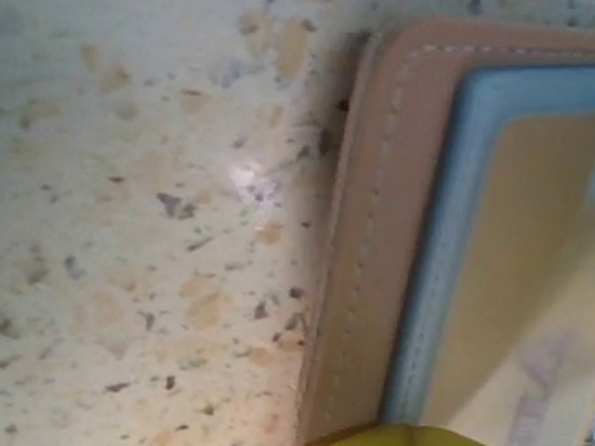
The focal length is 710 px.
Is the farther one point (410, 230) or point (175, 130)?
point (410, 230)

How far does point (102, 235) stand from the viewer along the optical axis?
0.220 feet

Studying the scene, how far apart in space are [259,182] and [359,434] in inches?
1.34

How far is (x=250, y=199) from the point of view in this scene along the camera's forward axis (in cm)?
7.4

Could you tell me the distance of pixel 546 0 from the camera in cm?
8.5

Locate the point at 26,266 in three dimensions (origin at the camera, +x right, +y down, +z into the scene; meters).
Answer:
(-0.023, 0.004, 0.065)

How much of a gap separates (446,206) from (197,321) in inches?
1.28

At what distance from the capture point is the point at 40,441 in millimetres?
74

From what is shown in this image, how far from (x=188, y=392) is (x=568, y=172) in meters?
0.06

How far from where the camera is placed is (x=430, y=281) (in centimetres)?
9.0

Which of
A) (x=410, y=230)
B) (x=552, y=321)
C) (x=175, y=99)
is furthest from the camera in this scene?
(x=552, y=321)

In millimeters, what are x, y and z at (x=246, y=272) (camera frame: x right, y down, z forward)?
(-5, 5, 78)

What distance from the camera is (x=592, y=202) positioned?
0.10 metres

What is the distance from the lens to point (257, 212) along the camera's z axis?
0.08 meters

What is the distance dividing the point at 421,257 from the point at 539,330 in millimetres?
33

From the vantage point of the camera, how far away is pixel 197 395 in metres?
0.08

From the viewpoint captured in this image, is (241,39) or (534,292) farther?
(534,292)

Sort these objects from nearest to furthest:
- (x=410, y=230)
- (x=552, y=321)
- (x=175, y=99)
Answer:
(x=175, y=99) → (x=410, y=230) → (x=552, y=321)

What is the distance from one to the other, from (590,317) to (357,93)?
0.07 m

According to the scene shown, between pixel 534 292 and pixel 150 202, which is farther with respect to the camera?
pixel 534 292

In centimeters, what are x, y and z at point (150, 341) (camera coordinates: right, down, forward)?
(-1.5, 1.2, 7.5)

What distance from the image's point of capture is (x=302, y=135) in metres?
0.07
